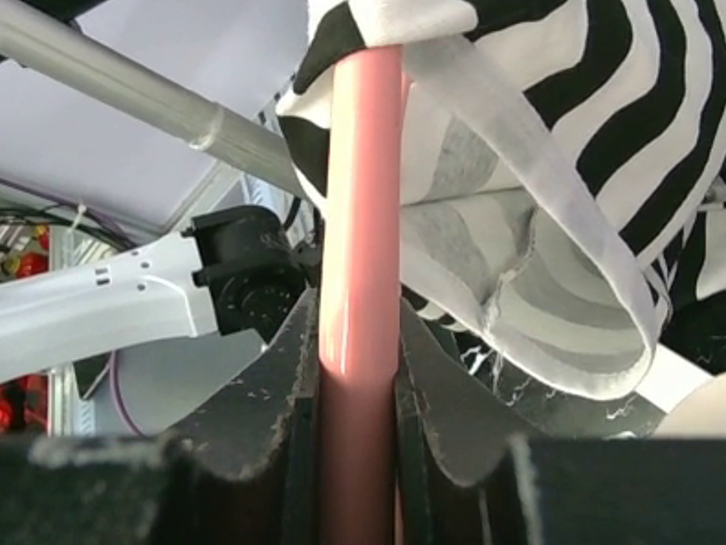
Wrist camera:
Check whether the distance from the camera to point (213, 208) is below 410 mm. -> No.
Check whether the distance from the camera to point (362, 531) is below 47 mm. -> No.
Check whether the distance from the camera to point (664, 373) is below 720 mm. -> Yes.
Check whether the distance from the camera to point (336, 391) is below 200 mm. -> Yes.
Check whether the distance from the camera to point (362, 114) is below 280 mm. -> Yes.
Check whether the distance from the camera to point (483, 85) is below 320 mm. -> Yes.
